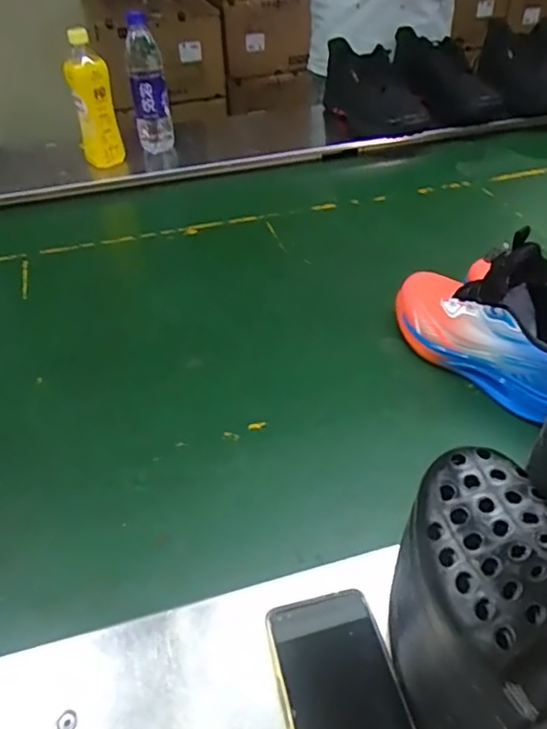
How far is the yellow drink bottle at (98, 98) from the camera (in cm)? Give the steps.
Edge pixels: (74, 27), (110, 169)
True size ≈ 27.3 cm
Size in the image = √((110 − 74)² + (169 − 27)²) = 146 px
Focal length ≈ 580 px
Depth = focal length × true size / size in the image = 580 × 27.3 / 146 = 108.5 cm
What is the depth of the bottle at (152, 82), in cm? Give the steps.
Edge pixels: (135, 9), (159, 154)
True size ≈ 28.4 cm
Size in the image = √((159 − 135)² + (154 − 9)²) = 147 px
Depth = focal length × true size / size in the image = 580 × 28.4 / 147 = 112.1 cm
